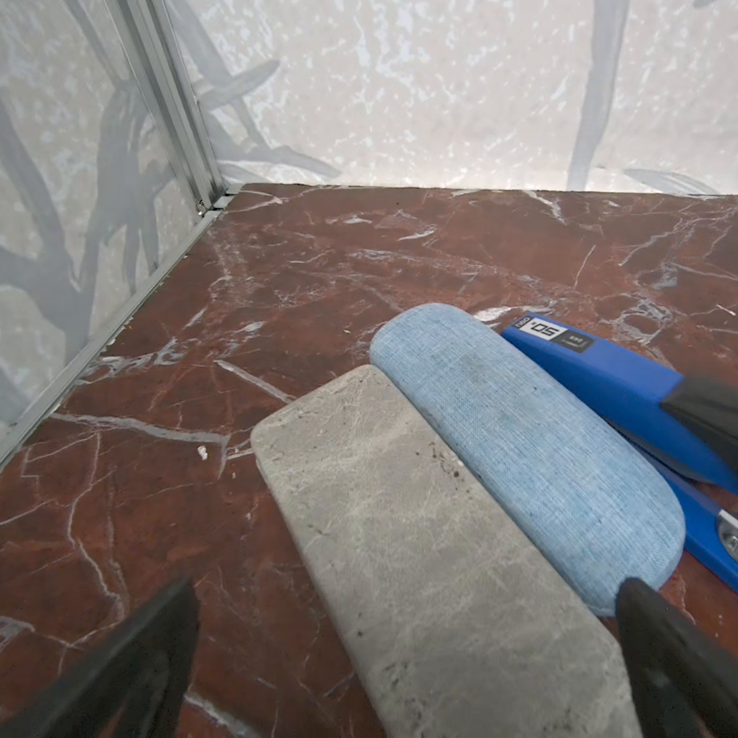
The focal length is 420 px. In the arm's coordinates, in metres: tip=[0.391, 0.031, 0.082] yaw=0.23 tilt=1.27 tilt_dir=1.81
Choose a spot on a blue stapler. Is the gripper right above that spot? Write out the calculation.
Blue stapler: pixel (710, 434)
Spot straight below the gripper: (413, 657)
Error right in the image ≈ 0.107 m
Error up in the image ≈ 0.056 m
Image right, in the arm's axes = (cos(yaw), sin(yaw)) = (cos(0.23), sin(0.23)) = (0.974, 0.228)
Image up, in the arm's axes = (-sin(yaw), cos(yaw)) = (-0.228, 0.974)
Move = error right × image right + error up × image up = 0.107 × (0.974, 0.228) + 0.056 × (-0.228, 0.974) = (0.091, 0.079) m
Target = tip + move = (0.391, 0.031) + (0.091, 0.079) = (0.482, 0.110) m
Distance to move = √(0.091² + 0.079²) = 0.121 m
Lined up (within 0.02 m)? 0.121 ≥ 0.02, so no
